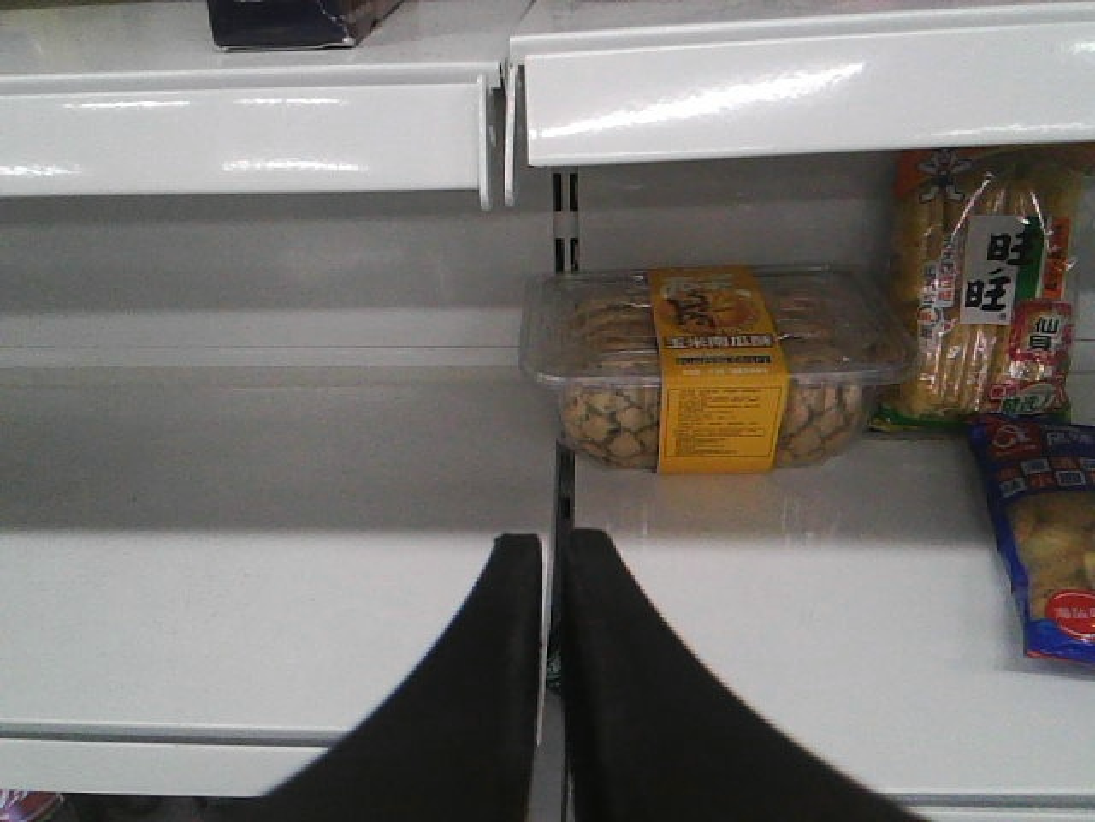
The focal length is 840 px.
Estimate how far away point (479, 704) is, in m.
0.074
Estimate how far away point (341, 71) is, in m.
0.239
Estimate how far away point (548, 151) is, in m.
0.224
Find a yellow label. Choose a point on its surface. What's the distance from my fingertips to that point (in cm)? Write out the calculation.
Where the fingertips would meet: pixel (548, 595), depth ≈ 12.0 cm
Yellow label: pixel (724, 369), depth ≈ 49.0 cm
Ahead = object depth − fingertip depth = 49.0 − 12.0 = 37.0 cm
Right of the fingertips ≈ 10.2 cm
Down from the fingertips ≈ -3.9 cm
Total distance = √(ahead² + right² + down²) = √(37.0² + 10.2² + (-3.9)²) = 38.6 cm
